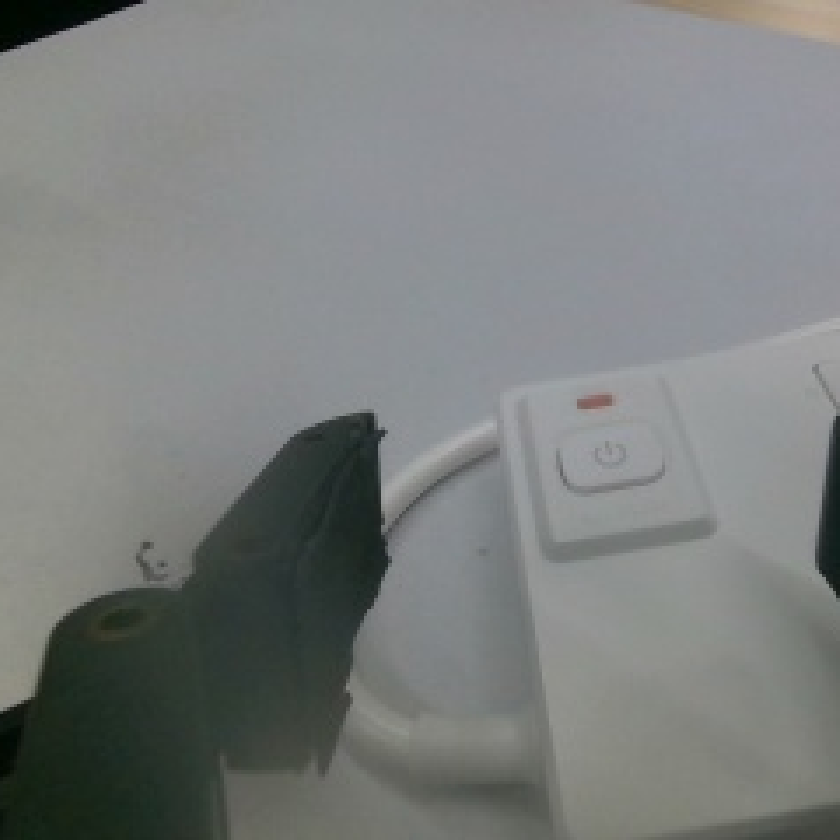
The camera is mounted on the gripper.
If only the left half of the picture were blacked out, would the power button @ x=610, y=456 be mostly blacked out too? no
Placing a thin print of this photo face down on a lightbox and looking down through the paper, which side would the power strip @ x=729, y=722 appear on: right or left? left
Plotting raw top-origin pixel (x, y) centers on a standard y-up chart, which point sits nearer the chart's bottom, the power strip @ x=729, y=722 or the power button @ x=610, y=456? the power button
